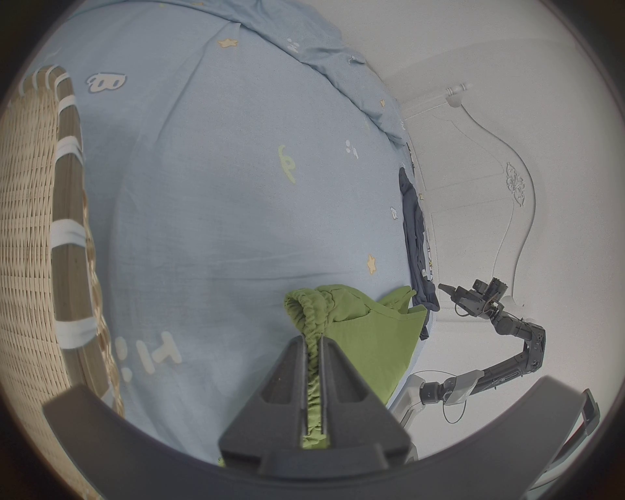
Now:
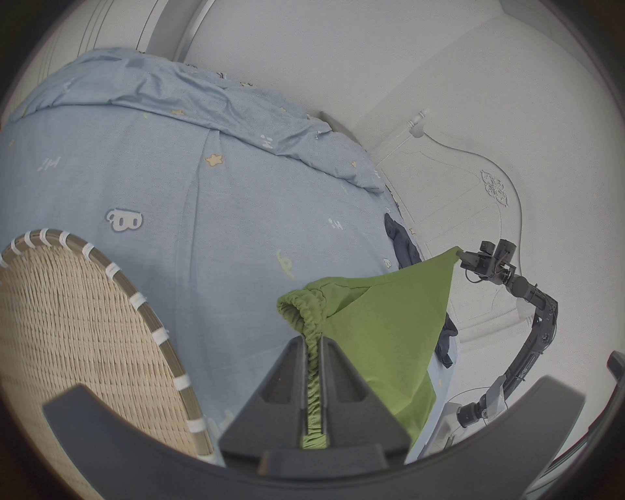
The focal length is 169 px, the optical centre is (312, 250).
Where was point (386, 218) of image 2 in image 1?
[401, 171]
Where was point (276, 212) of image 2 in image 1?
[288, 108]
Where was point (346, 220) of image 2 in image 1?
[362, 152]
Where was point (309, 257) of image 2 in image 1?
[316, 167]
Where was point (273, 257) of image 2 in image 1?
[273, 149]
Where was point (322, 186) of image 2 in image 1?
[344, 109]
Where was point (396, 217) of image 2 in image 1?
[410, 176]
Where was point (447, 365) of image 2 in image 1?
[423, 338]
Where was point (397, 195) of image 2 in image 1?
[416, 156]
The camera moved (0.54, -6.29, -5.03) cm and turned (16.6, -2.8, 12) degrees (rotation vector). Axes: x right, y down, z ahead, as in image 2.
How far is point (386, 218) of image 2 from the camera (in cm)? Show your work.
Same point in image 1: (401, 171)
Lens distortion: too large to triangulate
Estimated depth ≈ 71.0 cm
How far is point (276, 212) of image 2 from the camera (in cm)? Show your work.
Same point in image 1: (288, 108)
Lens distortion: too large to triangulate
Estimated depth ≈ 30.7 cm
